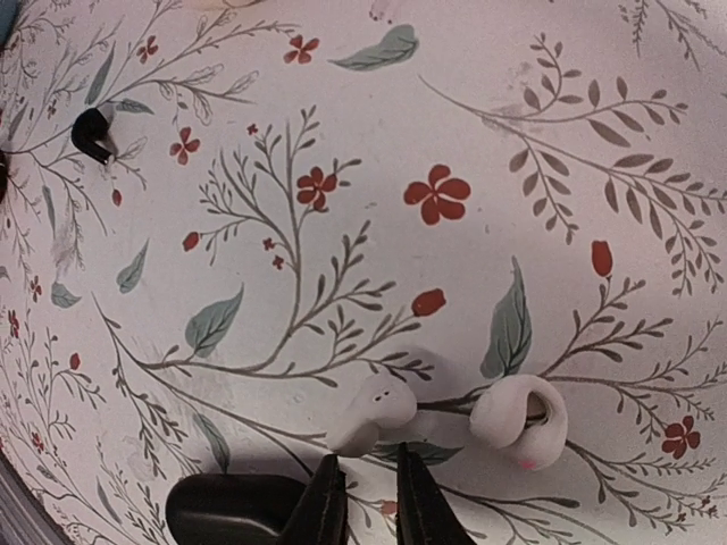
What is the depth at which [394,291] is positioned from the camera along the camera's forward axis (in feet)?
0.347

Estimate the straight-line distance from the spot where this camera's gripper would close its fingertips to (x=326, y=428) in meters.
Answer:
0.023

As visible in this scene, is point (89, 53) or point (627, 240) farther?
point (89, 53)

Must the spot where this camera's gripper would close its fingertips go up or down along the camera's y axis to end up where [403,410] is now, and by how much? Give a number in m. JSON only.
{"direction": "up", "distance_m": 0.018}

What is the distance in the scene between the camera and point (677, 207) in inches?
3.26

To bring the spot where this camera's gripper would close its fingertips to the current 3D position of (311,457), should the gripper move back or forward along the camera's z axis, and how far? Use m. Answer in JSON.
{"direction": "forward", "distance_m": 0.020}

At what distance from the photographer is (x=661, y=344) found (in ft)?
0.277

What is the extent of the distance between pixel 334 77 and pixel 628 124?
3.51 inches

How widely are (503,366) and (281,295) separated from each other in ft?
0.221

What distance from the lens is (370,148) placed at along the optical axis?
107 mm

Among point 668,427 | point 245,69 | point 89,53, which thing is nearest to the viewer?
point 668,427

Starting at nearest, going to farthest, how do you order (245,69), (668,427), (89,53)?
1. (668,427)
2. (245,69)
3. (89,53)

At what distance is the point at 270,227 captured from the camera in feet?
0.381

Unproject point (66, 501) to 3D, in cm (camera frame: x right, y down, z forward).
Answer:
(-18.7, 14.5, 16.2)

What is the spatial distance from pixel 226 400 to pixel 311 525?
72 mm

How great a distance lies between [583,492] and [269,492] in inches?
3.70

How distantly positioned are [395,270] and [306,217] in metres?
0.031

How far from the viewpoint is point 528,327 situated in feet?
0.313

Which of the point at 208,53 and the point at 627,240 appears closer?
the point at 627,240

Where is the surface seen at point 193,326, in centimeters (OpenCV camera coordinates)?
(-6.0, 2.0, 12.5)

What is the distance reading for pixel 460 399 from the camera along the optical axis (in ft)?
0.330

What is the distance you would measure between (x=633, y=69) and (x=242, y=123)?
0.126 metres

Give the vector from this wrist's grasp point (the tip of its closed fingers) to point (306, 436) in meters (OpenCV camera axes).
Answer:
(-0.020, 0.000, 0.020)

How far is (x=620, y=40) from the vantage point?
0.280 ft

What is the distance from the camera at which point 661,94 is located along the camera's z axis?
0.271 feet

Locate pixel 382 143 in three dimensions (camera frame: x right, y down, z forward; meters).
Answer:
(0.005, -0.036, 0.106)

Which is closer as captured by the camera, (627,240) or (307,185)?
(627,240)
